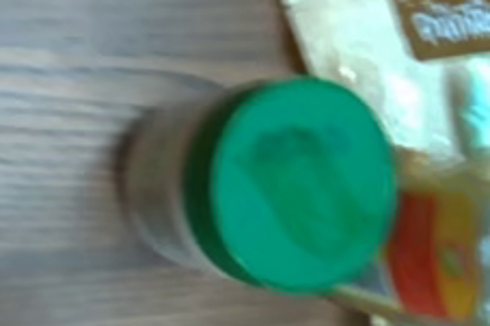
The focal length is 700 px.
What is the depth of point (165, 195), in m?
0.230
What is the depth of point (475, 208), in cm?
20.7
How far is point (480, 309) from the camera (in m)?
0.208
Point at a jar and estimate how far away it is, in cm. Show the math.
Pixel: (257, 188)
Endpoints: (260, 85), (260, 286)
Span in the image = 286 - 85 = 201 px
Physical span: about 5.9 cm
Distance = focal length * physical span / span in the image = 700 * 5.9 / 201 = 20.5 cm
